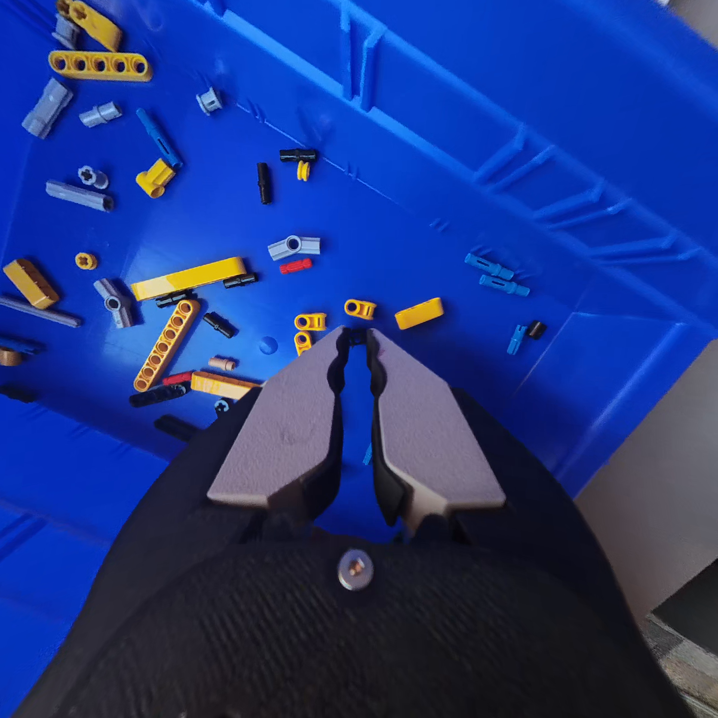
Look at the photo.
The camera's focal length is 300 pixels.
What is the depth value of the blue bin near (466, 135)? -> Approximately 80 mm
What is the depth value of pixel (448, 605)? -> Approximately 46 mm
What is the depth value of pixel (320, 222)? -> Approximately 141 mm
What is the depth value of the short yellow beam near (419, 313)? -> Approximately 147 mm
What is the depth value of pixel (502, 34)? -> Approximately 53 mm
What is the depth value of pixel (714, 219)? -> Approximately 65 mm
